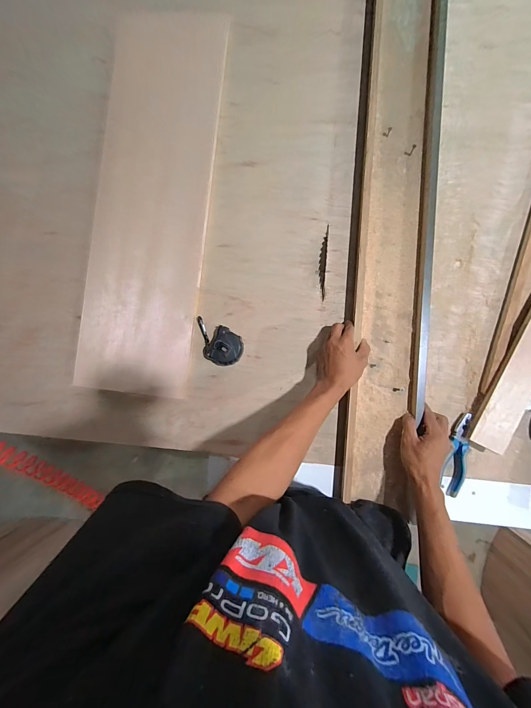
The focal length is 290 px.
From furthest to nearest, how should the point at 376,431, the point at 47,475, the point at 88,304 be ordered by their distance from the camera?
the point at 47,475
the point at 88,304
the point at 376,431

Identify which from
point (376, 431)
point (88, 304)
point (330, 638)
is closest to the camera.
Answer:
point (330, 638)

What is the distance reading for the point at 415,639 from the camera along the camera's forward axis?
0.229 meters

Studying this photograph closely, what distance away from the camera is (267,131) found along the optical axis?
626 millimetres

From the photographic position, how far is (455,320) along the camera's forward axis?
579 mm

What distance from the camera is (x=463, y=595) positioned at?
0.374 meters

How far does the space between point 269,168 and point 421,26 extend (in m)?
0.404

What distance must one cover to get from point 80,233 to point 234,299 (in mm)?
407

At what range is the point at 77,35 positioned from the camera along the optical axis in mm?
718

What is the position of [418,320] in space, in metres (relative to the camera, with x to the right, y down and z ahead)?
(0.295, -0.065, 0.552)

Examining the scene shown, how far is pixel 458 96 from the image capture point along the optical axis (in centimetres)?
58.3

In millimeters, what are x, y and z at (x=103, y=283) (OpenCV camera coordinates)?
(-353, -153, 628)

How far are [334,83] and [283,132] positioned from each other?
0.149 metres

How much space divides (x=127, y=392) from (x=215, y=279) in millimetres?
307

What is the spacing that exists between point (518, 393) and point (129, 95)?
978 millimetres

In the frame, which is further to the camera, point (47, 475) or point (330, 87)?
point (47, 475)

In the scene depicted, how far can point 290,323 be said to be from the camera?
24.13 inches

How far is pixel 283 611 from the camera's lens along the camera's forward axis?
0.677ft

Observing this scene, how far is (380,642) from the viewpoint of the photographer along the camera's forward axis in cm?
23.4

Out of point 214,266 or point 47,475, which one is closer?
point 214,266

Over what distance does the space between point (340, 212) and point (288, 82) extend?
12.32 inches

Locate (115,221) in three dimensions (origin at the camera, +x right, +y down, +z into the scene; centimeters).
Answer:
(-31.8, -28.2, 61.0)
